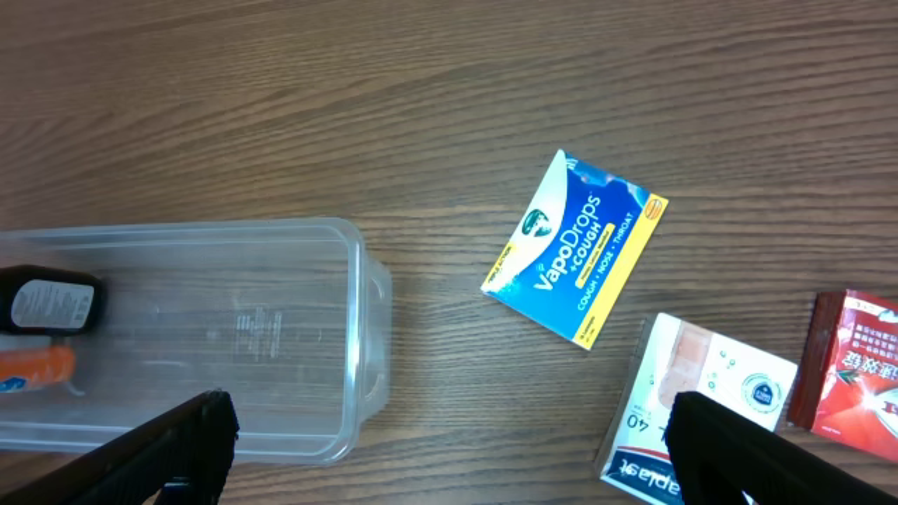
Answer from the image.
Q1. Taking the point where the gripper's fingers meet when closed as the origin, give the x, y, z location of the dark bottle in cm along the camera axes, x right, y down, z forward.
A1. (-30.2, 0.3, 25.2)

